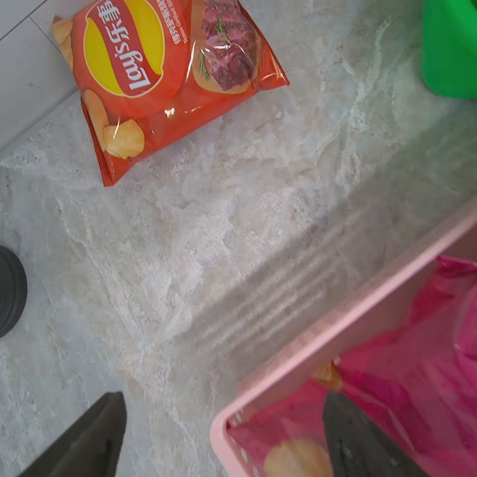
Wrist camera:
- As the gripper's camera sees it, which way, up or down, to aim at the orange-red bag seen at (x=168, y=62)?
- Up
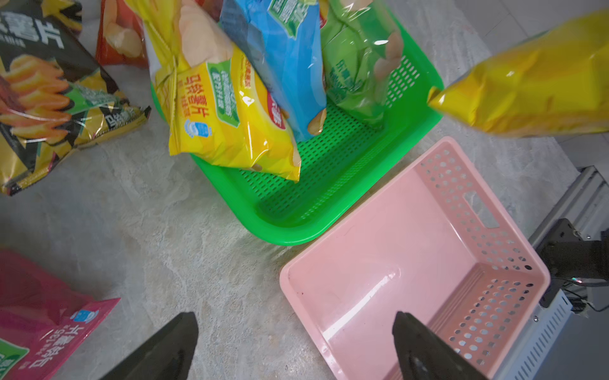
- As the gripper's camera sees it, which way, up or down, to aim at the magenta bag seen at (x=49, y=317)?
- Down
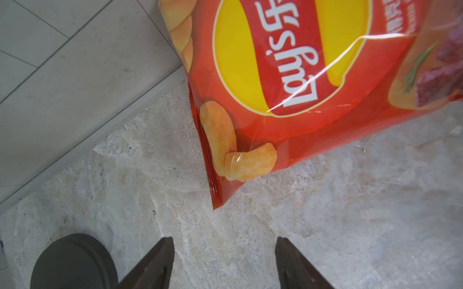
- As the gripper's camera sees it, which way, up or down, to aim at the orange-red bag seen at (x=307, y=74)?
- Up
